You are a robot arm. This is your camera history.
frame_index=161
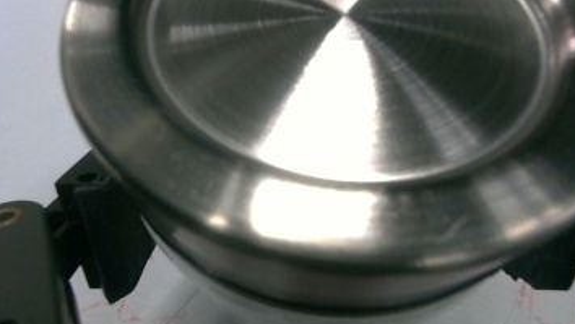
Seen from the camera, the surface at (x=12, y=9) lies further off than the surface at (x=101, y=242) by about 128 millimetres.
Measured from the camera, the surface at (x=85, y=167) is 80 millimetres away.
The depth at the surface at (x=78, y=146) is 157 millimetres.
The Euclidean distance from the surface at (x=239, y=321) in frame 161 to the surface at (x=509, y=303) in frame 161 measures 98 millimetres.
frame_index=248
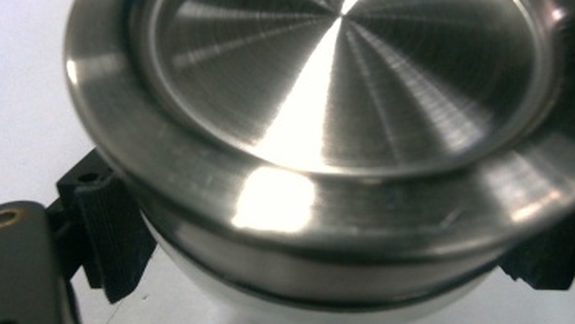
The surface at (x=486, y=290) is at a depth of 172 millimetres.
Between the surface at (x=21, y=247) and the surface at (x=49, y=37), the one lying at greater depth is the surface at (x=49, y=37).
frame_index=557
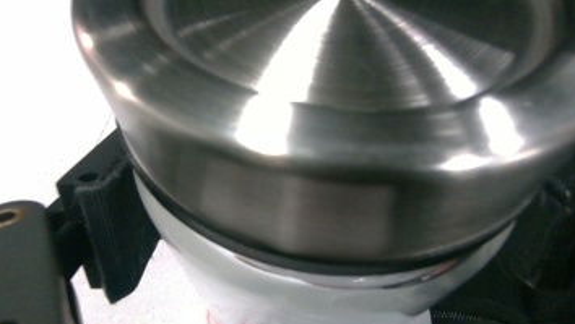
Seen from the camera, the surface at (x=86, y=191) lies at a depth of 70 millimetres.
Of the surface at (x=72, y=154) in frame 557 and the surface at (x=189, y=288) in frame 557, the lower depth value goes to the surface at (x=189, y=288) in frame 557.
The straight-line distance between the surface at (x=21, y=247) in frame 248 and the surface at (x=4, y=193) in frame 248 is 166 millimetres.
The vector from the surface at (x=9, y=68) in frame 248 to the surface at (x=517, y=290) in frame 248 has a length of 329 millimetres.
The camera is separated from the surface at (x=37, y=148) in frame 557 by 214 millimetres.
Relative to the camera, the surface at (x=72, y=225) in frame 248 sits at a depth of 75 millimetres.
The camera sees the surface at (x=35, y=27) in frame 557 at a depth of 277 millimetres.
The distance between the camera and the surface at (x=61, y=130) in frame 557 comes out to 223 millimetres.
